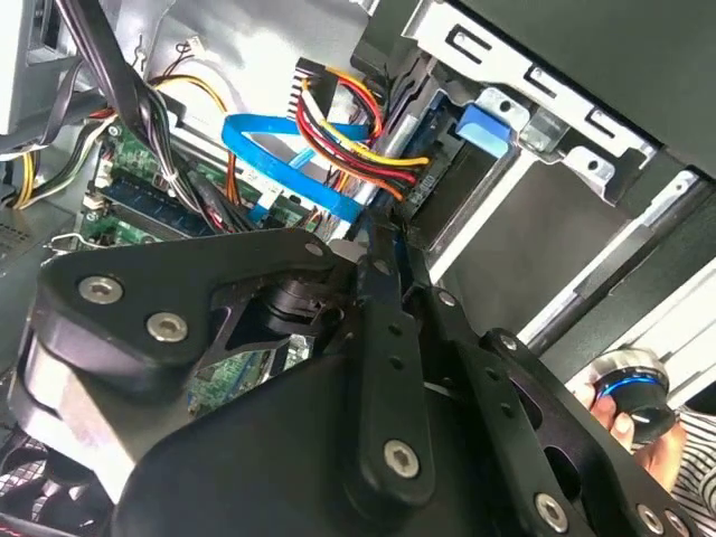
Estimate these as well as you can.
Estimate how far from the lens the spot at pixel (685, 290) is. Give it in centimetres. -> The spot at pixel (685, 290) sits about 35.2 centimetres away.
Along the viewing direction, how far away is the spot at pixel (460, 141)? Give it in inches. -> Roughly 5.8 inches from the viewpoint.
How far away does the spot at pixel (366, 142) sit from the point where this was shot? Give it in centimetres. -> 20.8 centimetres.
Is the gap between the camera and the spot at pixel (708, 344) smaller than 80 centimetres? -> yes
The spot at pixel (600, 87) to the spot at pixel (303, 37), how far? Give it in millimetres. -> ~203 millimetres
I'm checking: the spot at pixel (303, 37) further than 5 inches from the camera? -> yes
